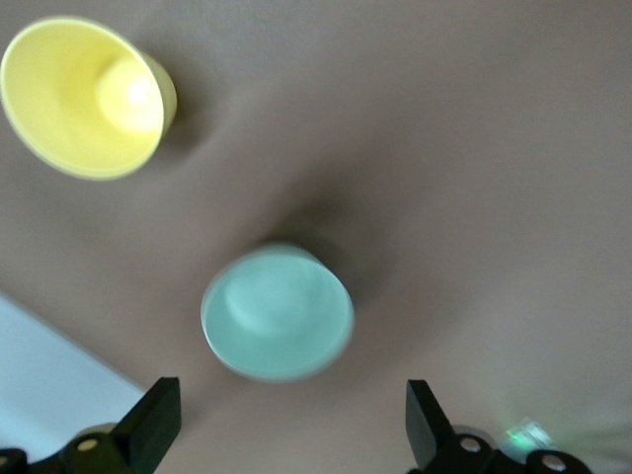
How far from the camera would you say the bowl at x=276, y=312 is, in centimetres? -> Estimated at 33.9 centimetres.
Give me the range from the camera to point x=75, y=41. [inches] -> 8.2 inches, roughly.
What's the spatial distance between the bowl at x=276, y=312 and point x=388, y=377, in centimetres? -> Roughly 14.3 centimetres.
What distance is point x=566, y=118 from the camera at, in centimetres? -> I'd say 29.2 centimetres.
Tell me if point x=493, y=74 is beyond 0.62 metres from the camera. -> nope
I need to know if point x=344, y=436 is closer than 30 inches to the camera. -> yep
